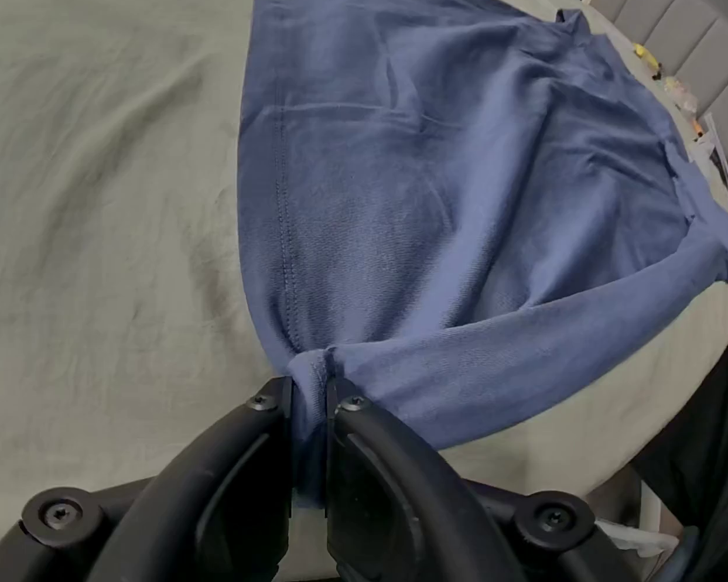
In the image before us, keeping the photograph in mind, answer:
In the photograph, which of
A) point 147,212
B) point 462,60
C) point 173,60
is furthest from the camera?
point 462,60

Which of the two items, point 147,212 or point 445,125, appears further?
point 445,125

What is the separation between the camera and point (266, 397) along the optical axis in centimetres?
9.0

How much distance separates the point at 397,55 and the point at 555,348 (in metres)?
0.185

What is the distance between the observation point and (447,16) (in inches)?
8.50

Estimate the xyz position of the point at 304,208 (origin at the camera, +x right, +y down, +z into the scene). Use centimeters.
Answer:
(-2.4, -3.3, 12.9)

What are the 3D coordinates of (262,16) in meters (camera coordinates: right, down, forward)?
(-0.061, -0.181, 0.161)

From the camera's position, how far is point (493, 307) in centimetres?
13.4

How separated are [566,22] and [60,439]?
2.211 feet

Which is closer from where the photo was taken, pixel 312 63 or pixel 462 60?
pixel 312 63

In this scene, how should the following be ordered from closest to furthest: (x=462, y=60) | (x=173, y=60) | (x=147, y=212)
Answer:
(x=147, y=212), (x=173, y=60), (x=462, y=60)

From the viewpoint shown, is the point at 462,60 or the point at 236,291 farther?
the point at 462,60

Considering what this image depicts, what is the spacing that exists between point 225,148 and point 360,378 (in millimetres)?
114

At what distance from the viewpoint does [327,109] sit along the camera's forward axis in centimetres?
14.8

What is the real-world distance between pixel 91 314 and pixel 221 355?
5.2cm

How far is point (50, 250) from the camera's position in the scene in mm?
91

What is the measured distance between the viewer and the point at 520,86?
190 mm

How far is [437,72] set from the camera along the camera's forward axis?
0.175 m

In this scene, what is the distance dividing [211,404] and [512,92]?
0.241m

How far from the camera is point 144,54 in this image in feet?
0.435

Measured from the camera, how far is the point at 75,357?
0.089 meters

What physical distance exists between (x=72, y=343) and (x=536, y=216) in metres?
0.216

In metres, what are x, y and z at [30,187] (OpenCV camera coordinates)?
(-0.149, -0.041, 0.092)
